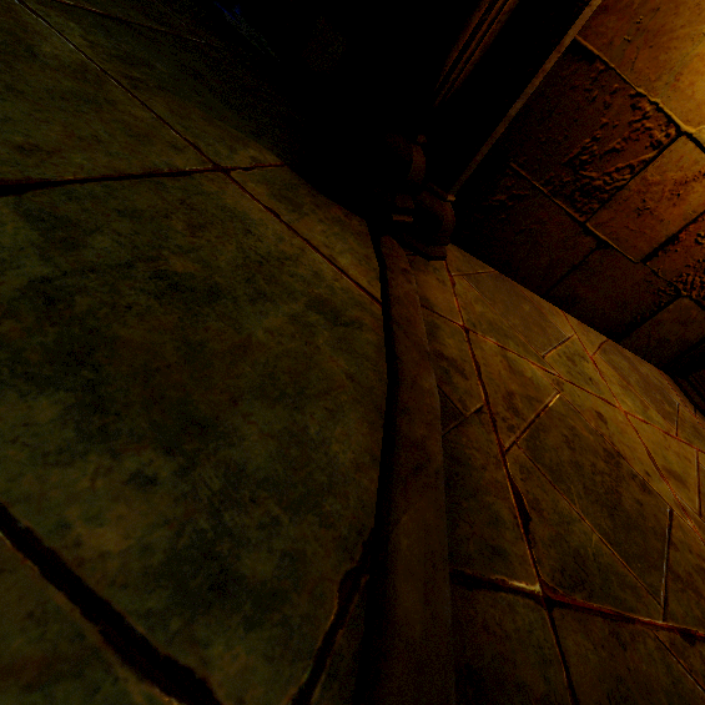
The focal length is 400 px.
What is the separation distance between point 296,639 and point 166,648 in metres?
0.19

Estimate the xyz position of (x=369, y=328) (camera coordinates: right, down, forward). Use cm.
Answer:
(6, -8, 130)

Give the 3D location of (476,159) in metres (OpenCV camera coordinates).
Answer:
(0.62, -0.96, 1.95)

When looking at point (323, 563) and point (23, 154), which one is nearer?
point (323, 563)

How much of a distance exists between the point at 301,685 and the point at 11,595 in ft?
1.32

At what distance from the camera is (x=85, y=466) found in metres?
0.64

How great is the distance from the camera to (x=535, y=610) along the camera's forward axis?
3.24ft

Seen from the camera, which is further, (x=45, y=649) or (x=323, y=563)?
(x=323, y=563)

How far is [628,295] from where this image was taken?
2788 millimetres

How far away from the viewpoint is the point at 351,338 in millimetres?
1212

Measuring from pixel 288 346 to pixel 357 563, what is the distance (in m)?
0.53

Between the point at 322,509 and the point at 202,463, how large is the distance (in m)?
0.25

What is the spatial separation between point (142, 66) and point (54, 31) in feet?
1.00

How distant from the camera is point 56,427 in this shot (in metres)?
0.65

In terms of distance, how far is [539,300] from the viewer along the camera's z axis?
2767 millimetres

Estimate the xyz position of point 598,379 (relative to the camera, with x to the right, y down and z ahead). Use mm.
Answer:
(1445, 159, 2320)

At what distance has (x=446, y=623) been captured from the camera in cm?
74

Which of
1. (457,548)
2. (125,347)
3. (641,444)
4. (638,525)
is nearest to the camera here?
(125,347)

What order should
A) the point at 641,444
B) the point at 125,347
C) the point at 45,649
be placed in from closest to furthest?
the point at 45,649 < the point at 125,347 < the point at 641,444

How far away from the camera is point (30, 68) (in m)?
1.27

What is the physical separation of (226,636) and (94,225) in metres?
0.93

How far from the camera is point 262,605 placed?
64 centimetres

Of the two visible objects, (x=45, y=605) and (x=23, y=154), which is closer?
(x=45, y=605)
